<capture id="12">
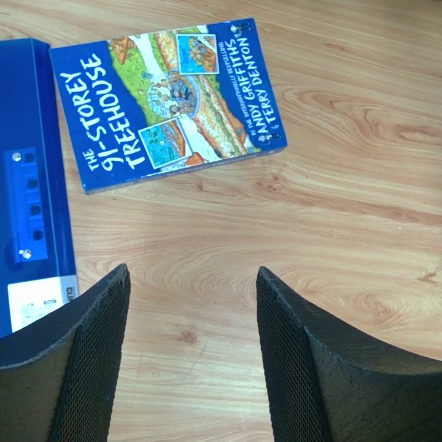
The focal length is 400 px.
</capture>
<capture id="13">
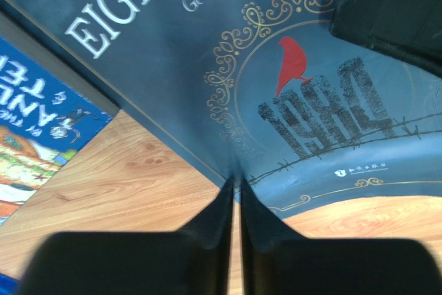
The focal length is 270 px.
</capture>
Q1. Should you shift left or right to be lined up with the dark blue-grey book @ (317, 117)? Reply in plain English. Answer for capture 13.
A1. To line up with the dark blue-grey book @ (317, 117), the gripper must shift right.

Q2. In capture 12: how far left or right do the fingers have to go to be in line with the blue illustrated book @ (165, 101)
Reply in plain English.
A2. The TCP must translate sideways to align with the blue illustrated book @ (165, 101), by 0.03 meters left.

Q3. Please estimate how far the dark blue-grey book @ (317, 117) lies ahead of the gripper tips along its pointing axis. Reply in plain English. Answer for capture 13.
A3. The remaining forward travel before the fingers are even with the dark blue-grey book @ (317, 117) is 0.02 meters.

